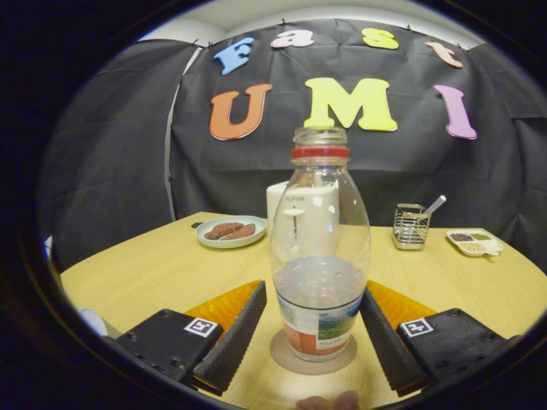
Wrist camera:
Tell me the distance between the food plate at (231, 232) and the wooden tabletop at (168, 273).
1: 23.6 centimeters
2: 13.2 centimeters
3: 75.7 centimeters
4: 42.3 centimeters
1

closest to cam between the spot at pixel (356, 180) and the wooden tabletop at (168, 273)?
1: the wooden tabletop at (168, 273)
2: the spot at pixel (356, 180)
1

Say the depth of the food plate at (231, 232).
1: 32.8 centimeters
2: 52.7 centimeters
2

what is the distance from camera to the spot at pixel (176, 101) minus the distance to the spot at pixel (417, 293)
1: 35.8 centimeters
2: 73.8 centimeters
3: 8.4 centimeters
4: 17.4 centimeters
2

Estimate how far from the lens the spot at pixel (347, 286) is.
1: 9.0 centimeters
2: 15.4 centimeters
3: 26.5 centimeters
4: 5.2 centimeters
1

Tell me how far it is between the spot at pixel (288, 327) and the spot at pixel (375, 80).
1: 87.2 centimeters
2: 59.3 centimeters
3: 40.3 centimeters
1

